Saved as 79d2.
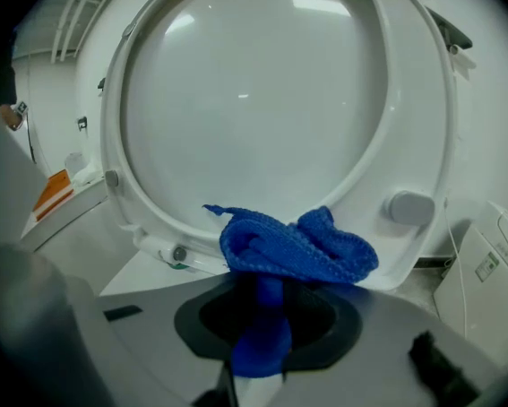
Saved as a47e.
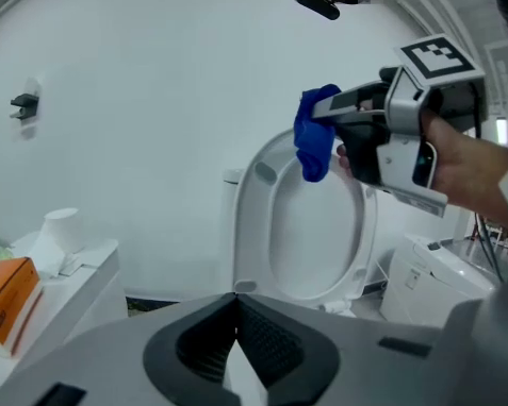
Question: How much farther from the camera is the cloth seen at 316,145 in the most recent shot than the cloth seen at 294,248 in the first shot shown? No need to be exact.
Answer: 10cm.

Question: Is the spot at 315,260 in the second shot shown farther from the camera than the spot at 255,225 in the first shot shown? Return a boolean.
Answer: True

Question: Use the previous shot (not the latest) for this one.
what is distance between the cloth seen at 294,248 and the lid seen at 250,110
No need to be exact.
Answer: Roughly 9cm.

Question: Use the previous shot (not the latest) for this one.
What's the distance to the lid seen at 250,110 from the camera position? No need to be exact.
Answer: Roughly 8cm.

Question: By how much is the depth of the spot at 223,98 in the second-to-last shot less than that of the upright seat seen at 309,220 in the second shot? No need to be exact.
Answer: 23cm.

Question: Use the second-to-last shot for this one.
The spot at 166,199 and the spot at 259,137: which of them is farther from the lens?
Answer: The spot at 166,199.

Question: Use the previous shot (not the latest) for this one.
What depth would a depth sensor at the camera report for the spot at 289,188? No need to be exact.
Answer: Roughly 9cm.

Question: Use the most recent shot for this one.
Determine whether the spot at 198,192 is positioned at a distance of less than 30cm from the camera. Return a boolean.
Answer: False

